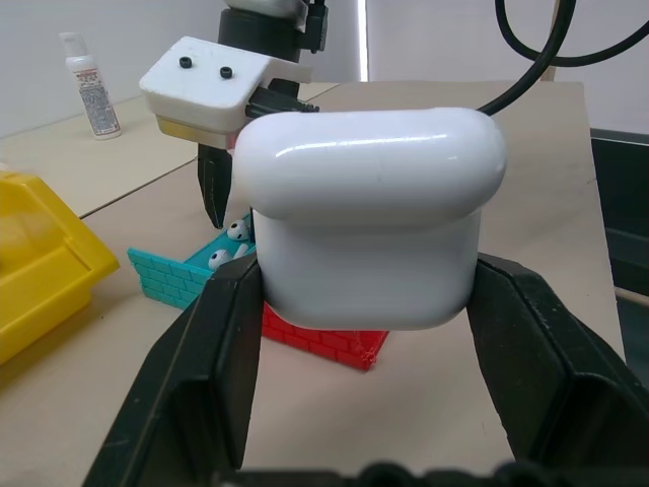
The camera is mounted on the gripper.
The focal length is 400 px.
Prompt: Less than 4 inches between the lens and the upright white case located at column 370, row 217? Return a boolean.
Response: true

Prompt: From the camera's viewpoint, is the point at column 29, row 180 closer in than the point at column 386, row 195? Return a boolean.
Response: false

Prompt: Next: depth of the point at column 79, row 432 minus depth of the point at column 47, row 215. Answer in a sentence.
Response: My estimate is -1.9 inches.

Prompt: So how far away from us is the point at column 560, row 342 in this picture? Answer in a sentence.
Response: The depth is 2.4 inches.

